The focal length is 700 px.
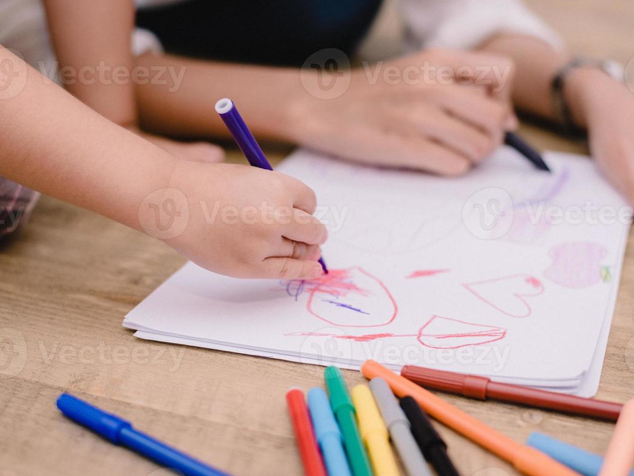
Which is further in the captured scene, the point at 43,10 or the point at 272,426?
the point at 43,10

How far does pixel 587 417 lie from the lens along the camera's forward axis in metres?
0.32

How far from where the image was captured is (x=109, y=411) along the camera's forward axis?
13.7 inches

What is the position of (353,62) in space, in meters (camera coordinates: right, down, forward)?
(0.04, -0.20, 0.81)

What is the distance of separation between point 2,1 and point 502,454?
540mm

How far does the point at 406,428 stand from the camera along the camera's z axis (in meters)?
0.31

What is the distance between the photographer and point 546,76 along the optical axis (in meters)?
0.63

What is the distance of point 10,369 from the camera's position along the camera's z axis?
38cm

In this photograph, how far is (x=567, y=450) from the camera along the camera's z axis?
299 mm

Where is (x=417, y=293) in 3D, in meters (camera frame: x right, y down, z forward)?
(0.06, 0.03, 0.41)

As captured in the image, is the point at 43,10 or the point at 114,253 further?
the point at 43,10

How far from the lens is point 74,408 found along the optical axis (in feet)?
1.11

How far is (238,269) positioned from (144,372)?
73 millimetres

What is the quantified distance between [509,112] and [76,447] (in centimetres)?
41

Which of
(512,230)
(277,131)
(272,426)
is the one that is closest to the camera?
(272,426)

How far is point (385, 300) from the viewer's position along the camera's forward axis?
409mm

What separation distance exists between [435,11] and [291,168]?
11.9 inches

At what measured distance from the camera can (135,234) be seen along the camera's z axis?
502 mm

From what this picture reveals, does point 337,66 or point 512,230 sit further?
point 337,66

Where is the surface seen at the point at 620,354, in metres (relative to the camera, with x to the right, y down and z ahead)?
(0.16, 0.06, 0.37)

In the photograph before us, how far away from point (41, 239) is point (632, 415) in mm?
398

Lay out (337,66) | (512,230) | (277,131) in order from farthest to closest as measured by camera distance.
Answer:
(337,66), (277,131), (512,230)

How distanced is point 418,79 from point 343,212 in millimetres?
151
